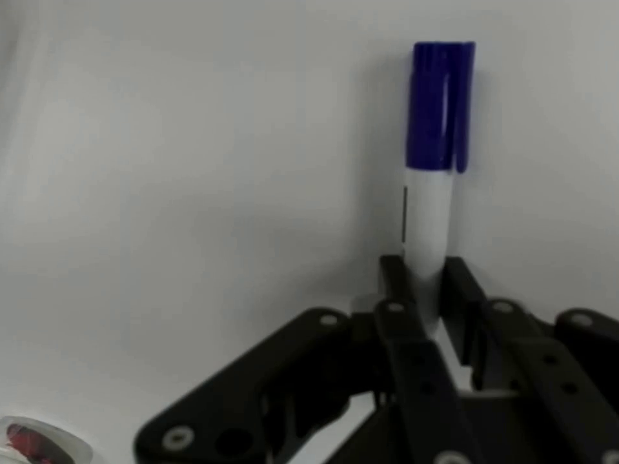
Seen from the camera, the blue cap near (439, 108) lies at a depth of 14 centimetres.
The distance from the camera to the white barrel near (427, 222) is 15 centimetres.
distance from the white barrel near (427, 222) to the pen near (430, 192) is roughly 1 centimetre
In the real scene, the point at (256, 280) and the blue cap near (439, 108) are separated by 9 centimetres, point to point.
Of the point at (186, 294) and the point at (397, 261), the one sitting further away is the point at (186, 294).
The image puts the pen near (430, 192) at a depth of 15 centimetres.
